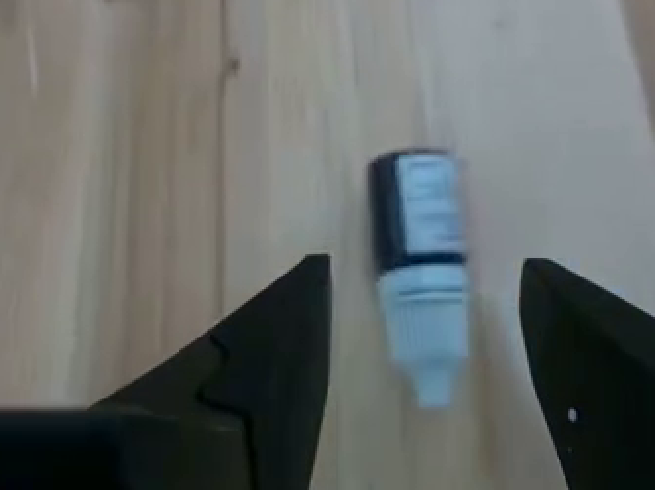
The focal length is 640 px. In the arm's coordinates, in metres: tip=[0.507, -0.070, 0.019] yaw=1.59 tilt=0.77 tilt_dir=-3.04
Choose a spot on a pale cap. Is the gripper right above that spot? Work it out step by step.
Pale cap: pixel (425, 317)
Going straight down, the gripper lands at: (429, 299)
Error right in the image ≈ -0.001 m
Error up in the image ≈ -0.003 m
Image right, in the arm's axes = (cos(yaw), sin(yaw)) = (cos(1.59), sin(1.59)) = (-0.019, 1.000)
Image up, in the arm's axes = (-sin(yaw), cos(yaw)) = (-1.000, -0.019)
Move = error right · image right + error up · image up = -0.001 · (-0.019, 1.000) + (-0.003) · (-1.000, -0.019) = (0.003, -0.001) m
New position = tip + move = (0.507, -0.070) + (0.003, -0.001) = (0.510, -0.071) m
Distance to move = √(0.003² + (-0.001)²) = 0.003 m
Lined up (within 0.02 m)? 0.003 < 0.02, so yes
